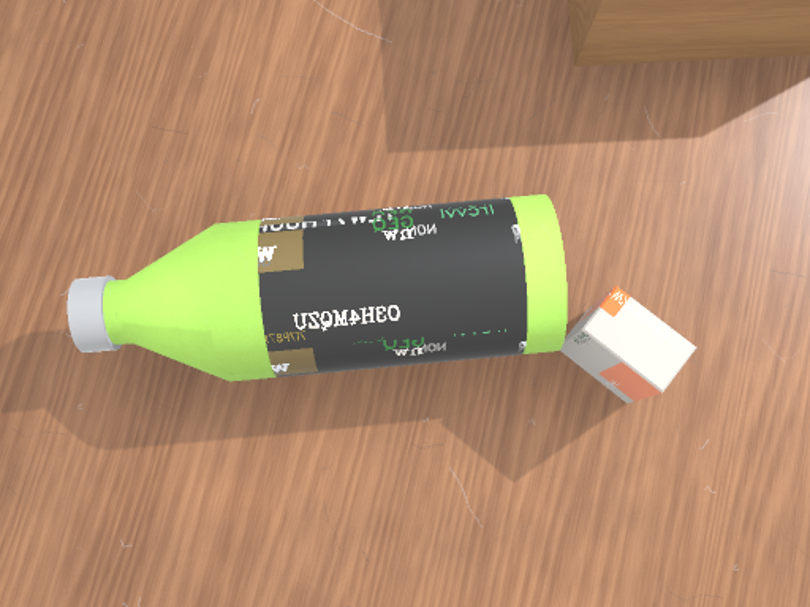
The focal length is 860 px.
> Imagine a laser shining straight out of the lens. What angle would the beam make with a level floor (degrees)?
79
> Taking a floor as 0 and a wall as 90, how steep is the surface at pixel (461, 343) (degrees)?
62
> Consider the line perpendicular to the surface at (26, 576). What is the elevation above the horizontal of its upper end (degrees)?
90
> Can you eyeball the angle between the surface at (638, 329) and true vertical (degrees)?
90
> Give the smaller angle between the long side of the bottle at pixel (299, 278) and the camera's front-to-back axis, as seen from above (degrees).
83
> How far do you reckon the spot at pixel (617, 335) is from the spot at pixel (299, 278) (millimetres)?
121
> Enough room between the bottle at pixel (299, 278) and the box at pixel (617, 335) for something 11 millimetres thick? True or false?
false
